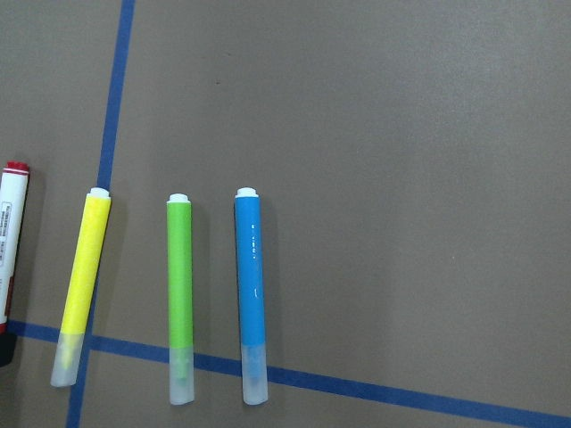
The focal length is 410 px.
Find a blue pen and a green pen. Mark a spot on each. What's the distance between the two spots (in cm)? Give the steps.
Blue pen: pixel (246, 201), depth ≈ 25.9 cm
Green pen: pixel (179, 207), depth ≈ 26.4 cm
Offset in the image plane ≈ 4.4 cm
Depth offset = 26.4 − 25.9 = 0.5 cm
Distance = √(offset in the image plane² + depth offset²) = √(4.4² + 0.5²) = 4.4 cm
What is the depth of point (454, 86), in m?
0.255
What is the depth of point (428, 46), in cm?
25.9
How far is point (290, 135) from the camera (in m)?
0.269
